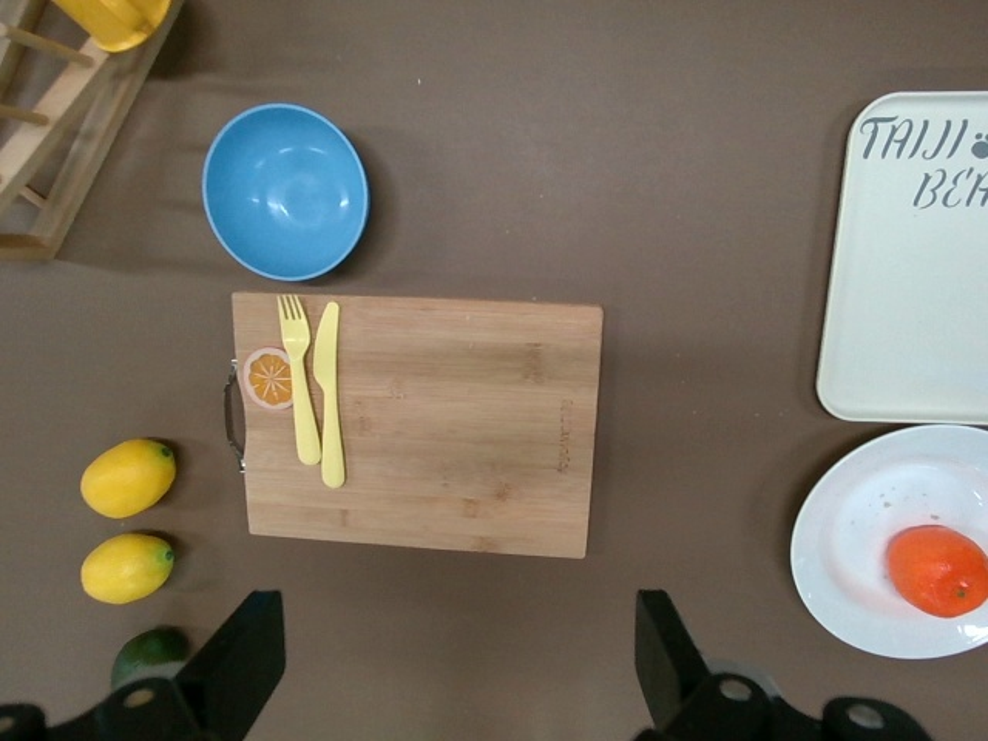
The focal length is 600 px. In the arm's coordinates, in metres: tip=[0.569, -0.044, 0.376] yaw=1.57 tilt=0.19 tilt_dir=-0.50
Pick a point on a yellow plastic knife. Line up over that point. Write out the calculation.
Yellow plastic knife: at (324, 362)
Spot straight below the gripper: (526, 340)
Gap right in the picture ≈ -0.181 m
Gap up in the picture ≈ -0.019 m
Picture right, in the arm's axes = (cos(yaw), sin(yaw)) = (cos(1.57), sin(1.57)) = (0.001, 1.000)
Picture up, in the arm's axes = (-sin(yaw), cos(yaw)) = (-1.000, 0.001)
Move = gap right × picture right + gap up × picture up = -0.181 × (0.001, 1.000) + (-0.019) × (-1.000, 0.001) = (0.019, -0.181) m
New position = tip + move = (0.569, -0.044) + (0.019, -0.181) = (0.588, -0.225) m
Length of the move = √(0.019² + (-0.181)²) = 0.182 m
Lined up to begin with (within 0.02 m)? 0.182 ≥ 0.02, so no
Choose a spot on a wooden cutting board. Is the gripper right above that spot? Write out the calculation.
Wooden cutting board: at (468, 397)
Spot straight below the gripper: (526, 340)
Gap right in the picture ≈ -0.053 m
Gap up in the picture ≈ -0.052 m
Picture right, in the arm's axes = (cos(yaw), sin(yaw)) = (cos(1.57), sin(1.57)) = (0.001, 1.000)
Picture up, in the arm's axes = (-sin(yaw), cos(yaw)) = (-1.000, 0.001)
Move = gap right × picture right + gap up × picture up = -0.053 × (0.001, 1.000) + (-0.052) × (-1.000, 0.001) = (0.052, -0.053) m
New position = tip + move = (0.569, -0.044) + (0.052, -0.053) = (0.621, -0.097) m
Length of the move = √(0.052² + (-0.053)²) = 0.074 m
Lined up (within 0.02 m)? 0.074 ≥ 0.02, so no
